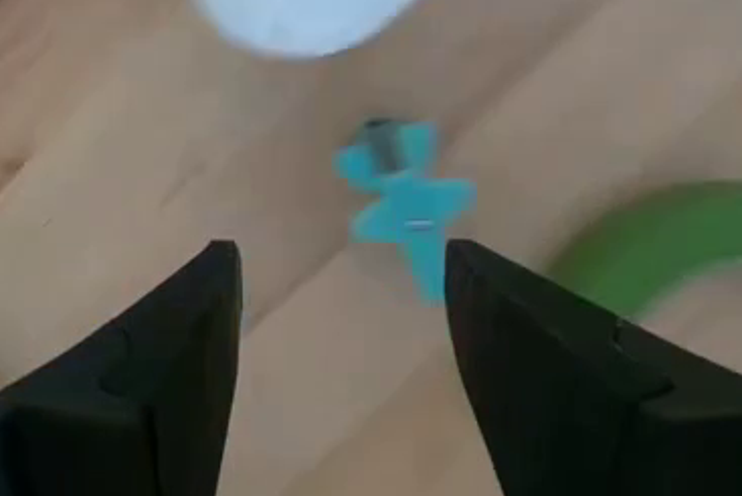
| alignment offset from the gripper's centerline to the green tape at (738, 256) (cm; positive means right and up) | (12, -4) |
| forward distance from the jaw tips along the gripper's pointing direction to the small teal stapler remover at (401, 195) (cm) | 10 |
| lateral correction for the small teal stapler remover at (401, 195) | right |
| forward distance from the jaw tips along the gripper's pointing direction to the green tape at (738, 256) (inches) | 3 |
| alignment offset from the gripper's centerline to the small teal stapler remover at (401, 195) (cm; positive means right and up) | (3, -3) |
